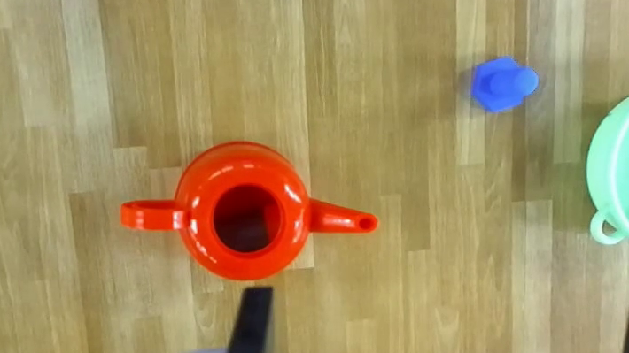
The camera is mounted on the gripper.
Who's closer to the camera, the orange tea pot at x=200, y=176 or point x=277, y=112?

orange tea pot at x=200, y=176

Could you estimate how far point x=282, y=319 is from the camera (centimetres)?

58.4

How far into the scene is the light-green bowl at x=608, y=154, counting from the camera (centimetres)?

56.7

Measure how far point x=277, y=112 and the light-green bowl at x=608, y=154 are from each other. Answer in centimetres.

29.2

Length of the straight line joining the orange tea pot at x=200, y=176 and point x=147, y=314 (centimetres)?

15.6

Please report the distance between the lens and point x=430, y=205. Answer in centimetres.

59.4

